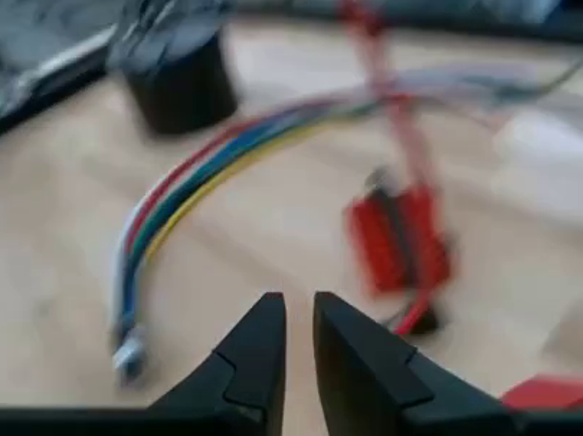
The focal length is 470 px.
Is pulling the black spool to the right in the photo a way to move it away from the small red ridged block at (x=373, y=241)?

no

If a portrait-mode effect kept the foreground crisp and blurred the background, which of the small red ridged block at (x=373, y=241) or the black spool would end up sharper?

the small red ridged block

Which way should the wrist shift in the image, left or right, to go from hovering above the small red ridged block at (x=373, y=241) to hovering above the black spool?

left

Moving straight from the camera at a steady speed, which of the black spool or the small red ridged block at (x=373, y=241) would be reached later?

the black spool

